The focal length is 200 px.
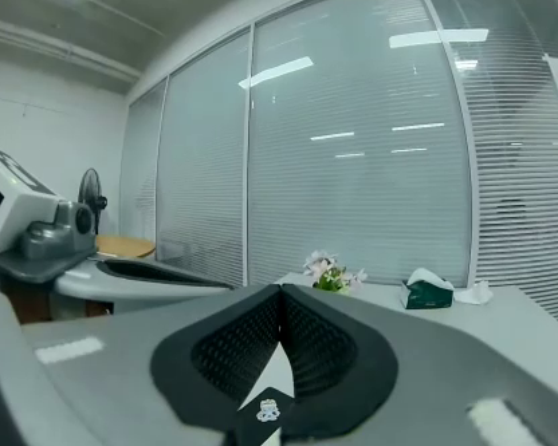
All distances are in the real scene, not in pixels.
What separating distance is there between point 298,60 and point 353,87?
1.246 ft

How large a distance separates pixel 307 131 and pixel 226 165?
22.45 inches

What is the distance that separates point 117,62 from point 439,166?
132.30 inches

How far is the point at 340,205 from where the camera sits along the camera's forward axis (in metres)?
0.878

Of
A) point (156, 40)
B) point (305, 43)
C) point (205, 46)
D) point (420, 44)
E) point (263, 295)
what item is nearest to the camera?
point (263, 295)

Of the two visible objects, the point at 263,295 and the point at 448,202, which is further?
the point at 448,202

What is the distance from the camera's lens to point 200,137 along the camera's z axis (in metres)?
1.327

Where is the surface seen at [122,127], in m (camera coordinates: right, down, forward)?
(-2.179, -1.221, 2.180)

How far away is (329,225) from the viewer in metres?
0.914

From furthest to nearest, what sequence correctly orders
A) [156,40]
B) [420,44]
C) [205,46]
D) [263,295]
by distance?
1. [156,40]
2. [205,46]
3. [420,44]
4. [263,295]

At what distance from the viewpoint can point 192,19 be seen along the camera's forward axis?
1360mm

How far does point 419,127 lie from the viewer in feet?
2.177

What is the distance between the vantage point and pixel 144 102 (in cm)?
185.7

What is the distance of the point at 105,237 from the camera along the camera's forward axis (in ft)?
4.999

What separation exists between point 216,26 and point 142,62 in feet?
5.410

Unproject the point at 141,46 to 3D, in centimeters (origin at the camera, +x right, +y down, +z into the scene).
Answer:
(-212.2, -254.3, 196.7)

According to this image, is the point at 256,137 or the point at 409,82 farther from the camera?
the point at 256,137

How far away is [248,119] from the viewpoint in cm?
108.4

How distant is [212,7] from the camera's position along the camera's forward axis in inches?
47.46

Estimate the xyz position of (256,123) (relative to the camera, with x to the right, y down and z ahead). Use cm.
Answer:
(-13.0, -56.6, 106.3)

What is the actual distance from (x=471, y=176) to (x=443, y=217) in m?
0.197

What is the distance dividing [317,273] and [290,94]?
2.948 feet

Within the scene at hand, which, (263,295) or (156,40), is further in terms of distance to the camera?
(156,40)
